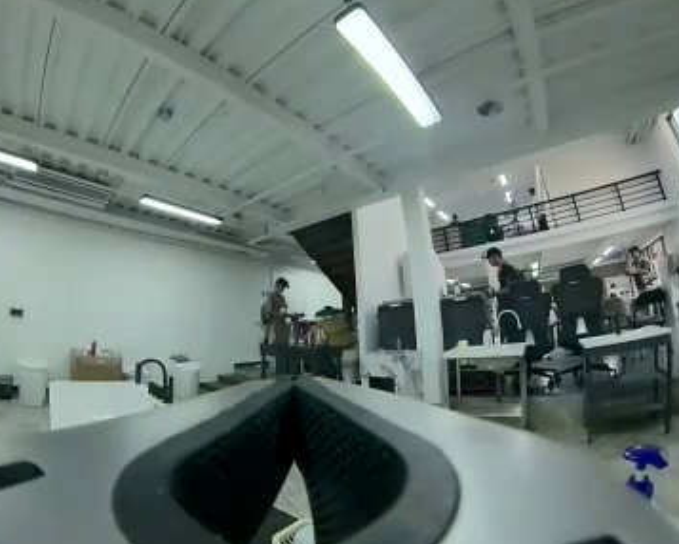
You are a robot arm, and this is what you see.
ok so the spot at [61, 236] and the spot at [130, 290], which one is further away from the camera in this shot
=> the spot at [130, 290]
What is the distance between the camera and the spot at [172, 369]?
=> 389 cm
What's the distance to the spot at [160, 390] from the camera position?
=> 173 cm
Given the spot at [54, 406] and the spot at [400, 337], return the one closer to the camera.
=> the spot at [54, 406]
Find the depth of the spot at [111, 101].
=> 185 cm
